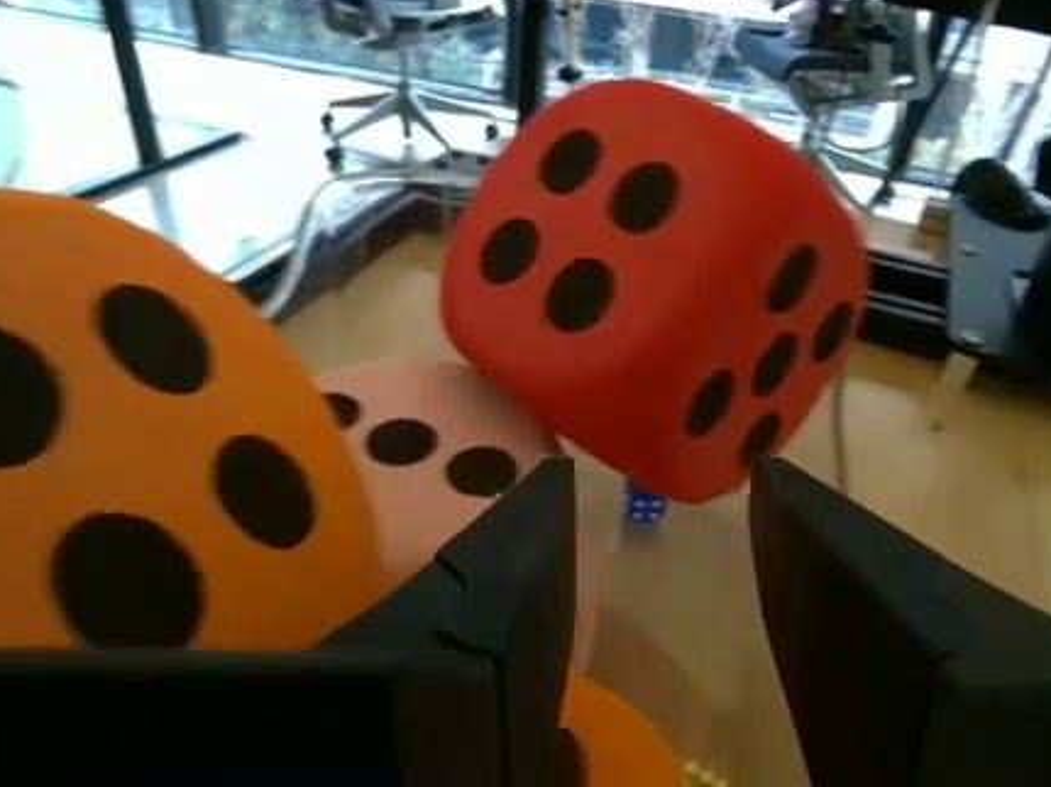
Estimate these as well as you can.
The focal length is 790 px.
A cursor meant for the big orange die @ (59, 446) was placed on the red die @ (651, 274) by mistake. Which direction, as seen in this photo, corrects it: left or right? left
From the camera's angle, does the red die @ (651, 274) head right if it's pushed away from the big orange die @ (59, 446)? yes
